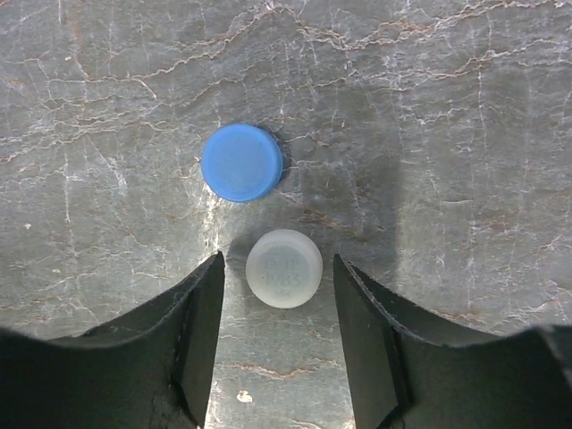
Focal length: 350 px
Give me the depth of pixel (x=310, y=83). (in metres) Answer in a sentence. -> In camera coordinates, pixel (x=310, y=83) has a depth of 0.143 meters.
How far away from the viewer does pixel (x=559, y=28) sit? (in metres) Answer in a sentence. -> The camera is separated from pixel (x=559, y=28) by 0.128 meters.
What's nearer the camera in this picture, pixel (x=234, y=357) or pixel (x=483, y=95)? Answer in a sentence. -> Measured from the camera, the closer of pixel (x=234, y=357) and pixel (x=483, y=95) is pixel (x=483, y=95).
Distance of pixel (x=153, y=296) from camera < 0.071 meters? Write 1 for yes and 0 for no. -> 0
What's the camera depth reading for pixel (x=323, y=396)? (in metres) Answer in a sentence. -> From the viewpoint of this photo, pixel (x=323, y=396) is 0.163 meters away.
What's the camera's distance to pixel (x=247, y=395)? (in metres) Answer in a sentence. -> Along the camera's viewing axis, pixel (x=247, y=395) is 0.169 meters out.
what is distance between pixel (x=153, y=296) and pixel (x=310, y=83)
(in metres) Answer in a sentence. -> The distance of pixel (x=153, y=296) from pixel (x=310, y=83) is about 0.121 meters.
So how far is pixel (x=483, y=95) from pixel (x=247, y=395)? (in metres) Answer in a sentence. -> distance from pixel (x=483, y=95) to pixel (x=247, y=395) is roughly 0.168 meters
